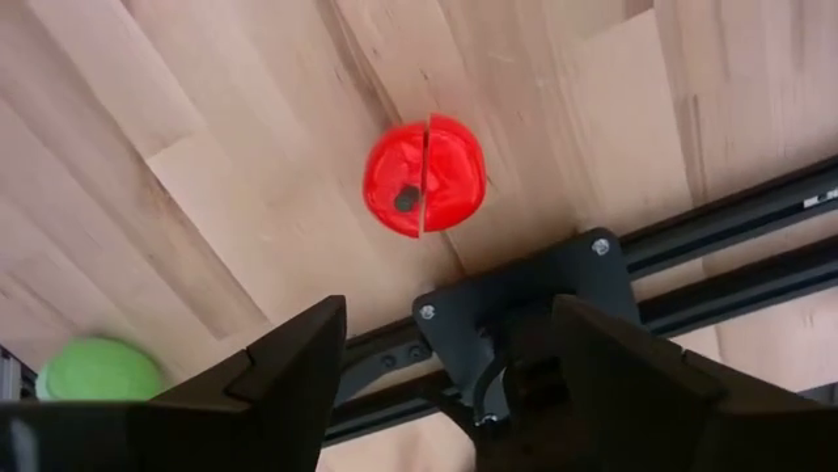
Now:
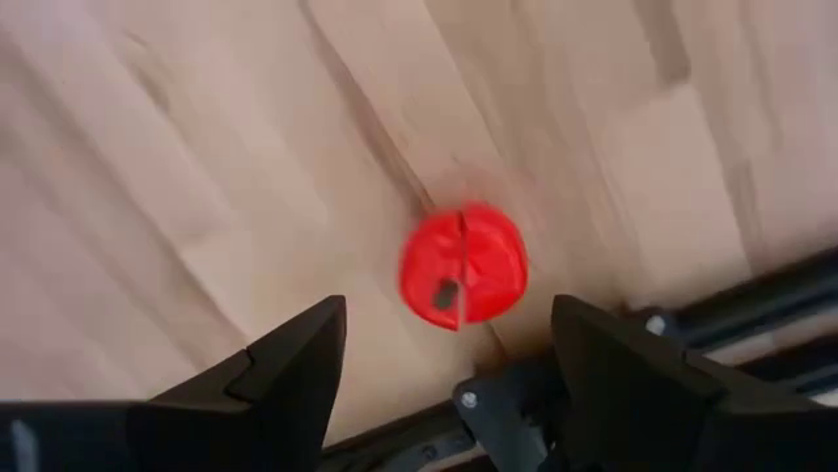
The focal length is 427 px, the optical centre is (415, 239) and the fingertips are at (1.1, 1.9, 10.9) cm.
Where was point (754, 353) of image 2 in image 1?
[688, 278]
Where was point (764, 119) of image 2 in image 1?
[715, 56]
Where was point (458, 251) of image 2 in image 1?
[421, 159]
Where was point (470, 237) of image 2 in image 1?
[433, 146]
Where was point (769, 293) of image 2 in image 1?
[704, 221]
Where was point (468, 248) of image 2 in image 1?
[430, 156]
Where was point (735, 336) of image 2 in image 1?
[671, 259]
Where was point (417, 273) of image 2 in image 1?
[380, 179]
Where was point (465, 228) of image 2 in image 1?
[428, 138]
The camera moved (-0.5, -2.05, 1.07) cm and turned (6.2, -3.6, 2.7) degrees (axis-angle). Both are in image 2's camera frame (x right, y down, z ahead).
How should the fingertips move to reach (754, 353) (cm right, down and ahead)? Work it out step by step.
Same point in image 1: (688, 278)
Lens distortion: small
With the camera's turn undone = (688, 278) rotated by (-6.2, 3.6, -2.7) degrees = (735, 314)
Disparity in y = 314 - 353 = -39 px
Pixels from centre = 314 - 239 = 75 px
Depth = (focal length · move down - pixels from centre · move ahead) / disparity = (427 · (-2.05) - 75 · 1.07) / (-39) = (-875.35 - 80.25) / (-39) = -955.6 / (-39) = 24.5 cm
Right of the camera ≈ 19.8 cm
Down from the camera ≈ 6.6 cm
Offset = (right, down, depth) - fingertips = (19.8, 6.6, 24.5) - (1.1, 1.9, 10.9) = (18.7, 4.7, 13.6) cm
Between the fingers? no
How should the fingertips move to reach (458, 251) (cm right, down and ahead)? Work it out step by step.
Same point in image 1: (421, 159)
Lens distortion: small
With the camera's turn undone = (421, 159) rotated by (-6.2, 3.6, -2.7) degrees = (445, 205)
Disparity in y = 205 - 251 = -46 px
Pixels from centre = 205 - 239 = -34 px
Depth = (focal length · move down - pixels from centre · move ahead) / disparity = (427 · (-2.05) - (-34) · 1.07) / (-46) = (-875.35 - (-36.38)) / (-46) = -838.97 / (-46) = 18.2 cm
Right of the camera = (x - centre x) · depth / focal length = (458 - 415) · 18.2 / 427 = 1.8 cm
Down from the camera = (y - centre y) · depth / focal length = (251 - 239) · 18.2 / 427 = 0.5 cm
Offset = (right, down, depth) - fingertips = (1.8, 0.5, 18.2) - (1.1, 1.9, 10.9) = (0.7, -1.4, 7.3) cm
Between the fingers? no
